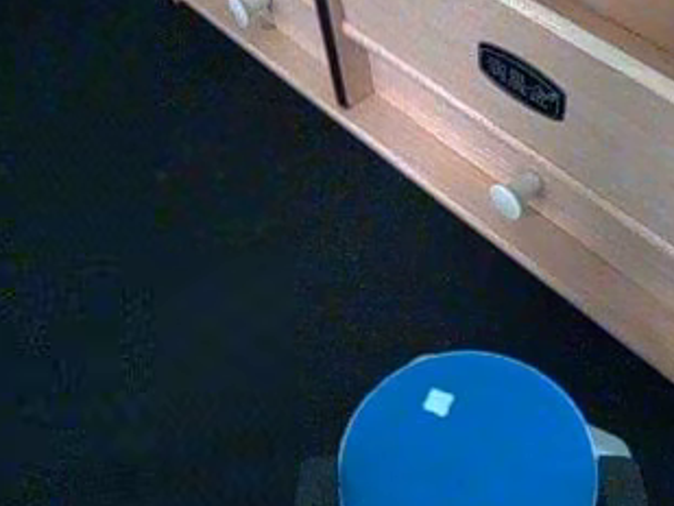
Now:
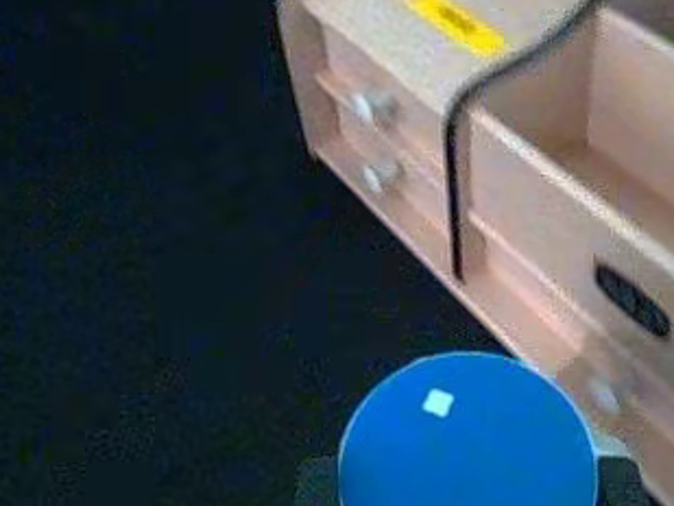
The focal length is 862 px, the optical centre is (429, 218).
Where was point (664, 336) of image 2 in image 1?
[560, 117]
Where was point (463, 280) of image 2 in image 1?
[350, 108]
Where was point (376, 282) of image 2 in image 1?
[256, 122]
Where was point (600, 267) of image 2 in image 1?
[485, 48]
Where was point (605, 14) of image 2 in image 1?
out of view
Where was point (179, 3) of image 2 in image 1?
out of view
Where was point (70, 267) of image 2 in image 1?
out of view
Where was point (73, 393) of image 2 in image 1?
out of view
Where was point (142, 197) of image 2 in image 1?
out of view
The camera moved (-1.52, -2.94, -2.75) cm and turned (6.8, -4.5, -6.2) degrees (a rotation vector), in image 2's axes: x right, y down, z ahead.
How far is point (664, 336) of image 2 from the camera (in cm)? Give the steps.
Same point in image 1: (560, 117)
Lens distortion: small
Without the rotation = (560, 117) rotated by (-6.8, 4.5, 6.2) degrees = (634, 237)
Disparity in y = 237 - 336 = -99 px
Pixels from centre = 237 - 218 = 19 px
Depth = (focal length × move down - pixels from centre × move ahead) / disparity = (862 × (-2.94) - 19 × (-2.75)) / (-99) = (-2534.28 - (-52.25)) / (-99) = -2482.03 / (-99) = 25.1 cm
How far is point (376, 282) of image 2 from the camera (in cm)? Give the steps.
Same point in image 1: (256, 122)
Lens distortion: small
Without the rotation = (256, 122) rotated by (-6.8, 4.5, 6.2) degrees = (332, 211)
Disparity in y = 211 - 282 = -71 px
Pixels from centre = 211 - 218 = -7 px
Depth = (focal length × move down - pixels from centre × move ahead) / disparity = (862 × (-2.94) - (-7) × (-2.75)) / (-71) = (-2534.28 - 19.25) / (-71) = -2553.53 / (-71) = 36.0 cm
